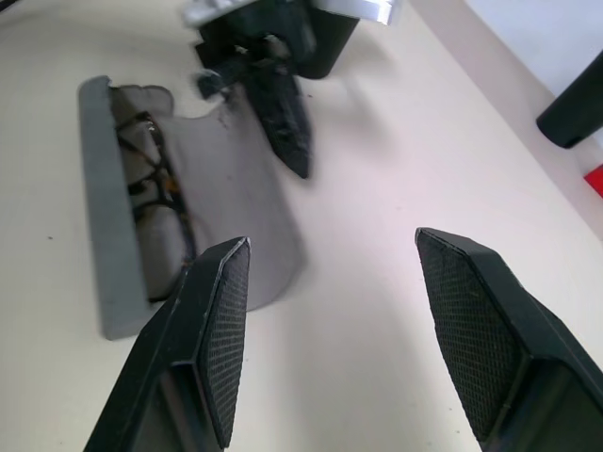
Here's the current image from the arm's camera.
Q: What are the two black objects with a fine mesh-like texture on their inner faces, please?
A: They are the fingers of the gripper that the camera is mounted on.
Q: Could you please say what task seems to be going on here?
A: A robot seems to be opening or closing a glasses case.
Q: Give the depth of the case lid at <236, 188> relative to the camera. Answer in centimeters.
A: 25.3 cm
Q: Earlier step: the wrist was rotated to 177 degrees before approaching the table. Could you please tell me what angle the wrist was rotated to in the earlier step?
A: The wrist was rotated to 177 degrees.
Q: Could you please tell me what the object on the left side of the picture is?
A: It is an open grey case with a pair of glasses inside.
